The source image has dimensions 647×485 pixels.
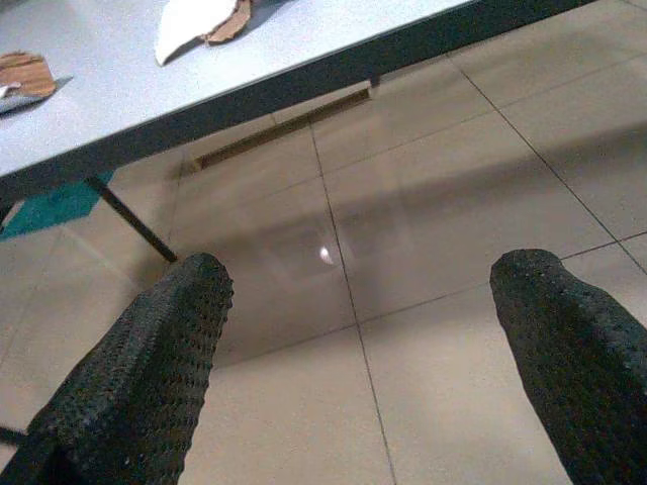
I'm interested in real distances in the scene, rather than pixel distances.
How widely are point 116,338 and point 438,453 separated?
2.523 ft

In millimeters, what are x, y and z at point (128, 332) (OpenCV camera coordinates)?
(-32, 15, 67)

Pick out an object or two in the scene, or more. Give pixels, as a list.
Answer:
- tiled floor (435, 201)

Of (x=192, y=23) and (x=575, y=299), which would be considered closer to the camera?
(x=575, y=299)

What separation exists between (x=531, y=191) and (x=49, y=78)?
3.089ft

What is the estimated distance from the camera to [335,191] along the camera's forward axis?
3.885 feet

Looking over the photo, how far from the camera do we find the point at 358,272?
0.99m

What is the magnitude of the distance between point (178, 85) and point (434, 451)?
0.71 meters

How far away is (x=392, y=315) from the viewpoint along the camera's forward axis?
894 mm

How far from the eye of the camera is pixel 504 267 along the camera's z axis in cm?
9.2

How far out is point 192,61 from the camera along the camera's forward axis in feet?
0.81

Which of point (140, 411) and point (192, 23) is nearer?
point (140, 411)

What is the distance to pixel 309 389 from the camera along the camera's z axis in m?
0.86

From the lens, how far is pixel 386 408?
0.79 metres

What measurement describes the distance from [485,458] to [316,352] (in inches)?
15.00

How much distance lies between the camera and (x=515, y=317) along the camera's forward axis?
0.293 feet

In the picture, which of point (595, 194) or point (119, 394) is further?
point (595, 194)

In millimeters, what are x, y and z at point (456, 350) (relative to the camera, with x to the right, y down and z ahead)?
(255, 209, 807)
